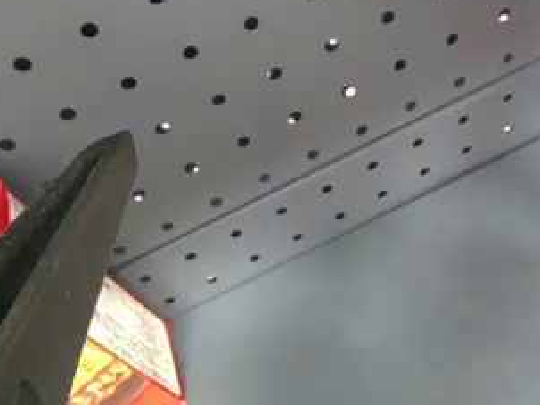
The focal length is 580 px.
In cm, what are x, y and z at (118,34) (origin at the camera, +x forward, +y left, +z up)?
(19.8, 5.0, 5.6)

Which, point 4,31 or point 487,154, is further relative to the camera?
point 487,154

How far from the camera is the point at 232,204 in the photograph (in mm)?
273

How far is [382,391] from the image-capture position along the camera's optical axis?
0.260 m

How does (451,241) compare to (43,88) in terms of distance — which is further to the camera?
(451,241)

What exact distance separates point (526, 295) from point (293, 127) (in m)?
0.132

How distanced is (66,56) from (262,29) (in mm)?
68

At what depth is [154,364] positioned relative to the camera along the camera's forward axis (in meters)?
0.275

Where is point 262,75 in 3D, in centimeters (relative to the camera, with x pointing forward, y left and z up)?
(22.7, 0.2, 4.9)

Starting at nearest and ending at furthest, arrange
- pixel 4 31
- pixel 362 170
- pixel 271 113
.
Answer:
pixel 4 31 → pixel 271 113 → pixel 362 170

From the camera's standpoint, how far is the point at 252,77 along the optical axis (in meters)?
0.226

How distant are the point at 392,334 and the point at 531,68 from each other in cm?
14.2

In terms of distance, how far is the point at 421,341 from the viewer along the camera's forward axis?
0.267 meters

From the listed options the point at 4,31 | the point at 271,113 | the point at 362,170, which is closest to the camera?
the point at 4,31

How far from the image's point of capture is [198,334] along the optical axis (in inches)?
12.16

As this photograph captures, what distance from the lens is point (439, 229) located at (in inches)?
11.68

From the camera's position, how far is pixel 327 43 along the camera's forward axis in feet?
0.752

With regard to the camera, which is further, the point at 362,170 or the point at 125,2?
the point at 362,170

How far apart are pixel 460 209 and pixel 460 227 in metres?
0.011

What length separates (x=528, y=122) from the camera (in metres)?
0.294

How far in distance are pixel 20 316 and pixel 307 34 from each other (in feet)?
0.542

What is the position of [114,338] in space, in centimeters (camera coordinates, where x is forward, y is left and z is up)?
(24.5, 6.3, -5.5)
